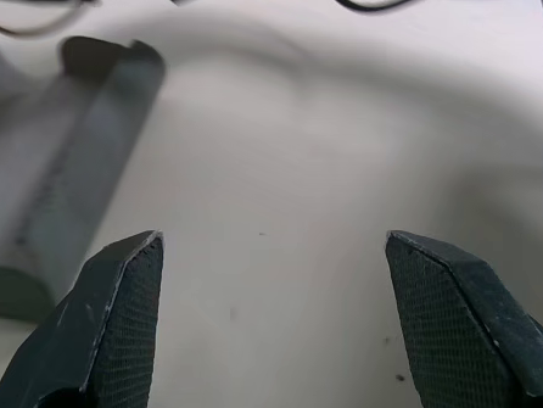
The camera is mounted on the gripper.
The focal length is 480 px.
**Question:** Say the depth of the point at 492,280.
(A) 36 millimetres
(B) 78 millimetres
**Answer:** B

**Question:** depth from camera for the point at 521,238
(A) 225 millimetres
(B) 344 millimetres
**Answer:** A

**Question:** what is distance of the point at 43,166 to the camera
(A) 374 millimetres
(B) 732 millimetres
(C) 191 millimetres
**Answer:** C

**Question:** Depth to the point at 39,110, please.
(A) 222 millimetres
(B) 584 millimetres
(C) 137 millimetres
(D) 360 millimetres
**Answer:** A

